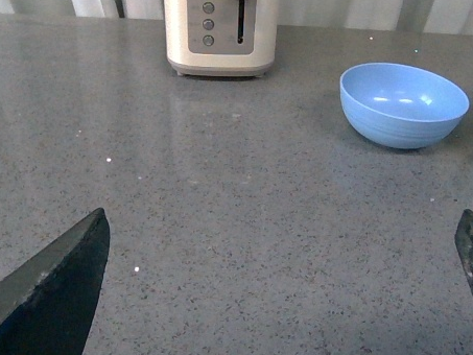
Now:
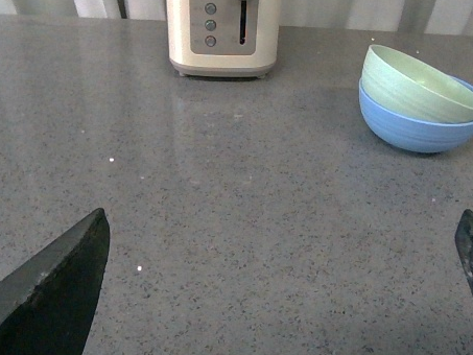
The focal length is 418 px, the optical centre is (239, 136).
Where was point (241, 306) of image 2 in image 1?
[239, 307]
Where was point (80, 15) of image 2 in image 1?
[78, 14]
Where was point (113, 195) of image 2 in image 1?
[110, 196]
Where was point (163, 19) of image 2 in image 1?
[161, 18]
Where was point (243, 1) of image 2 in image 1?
[241, 0]
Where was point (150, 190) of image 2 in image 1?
[148, 190]
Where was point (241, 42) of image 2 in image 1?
[239, 41]
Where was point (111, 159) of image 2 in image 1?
[108, 159]
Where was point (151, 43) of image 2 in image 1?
[149, 42]
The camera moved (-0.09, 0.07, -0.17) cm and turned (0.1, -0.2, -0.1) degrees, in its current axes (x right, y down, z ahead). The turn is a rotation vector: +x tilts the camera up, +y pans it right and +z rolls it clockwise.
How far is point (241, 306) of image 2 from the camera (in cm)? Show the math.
Same point in image 1: (239, 307)
Lens distortion: small
Corrected for the turn = (239, 307) rotated by (-0.1, 0.2, 0.1) degrees = (240, 308)
Shift in y = 308 − 306 = 2 px, too small to triangulate
Depth ≈ 28.5 cm
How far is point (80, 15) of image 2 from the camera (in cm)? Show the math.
Same point in image 1: (78, 14)
Lens distortion: small
Corrected for the turn = (78, 14) rotated by (-0.1, 0.2, 0.1) degrees = (80, 15)
Shift in x = 80 − 80 = 0 px, too small to triangulate
Depth ≈ 80.1 cm
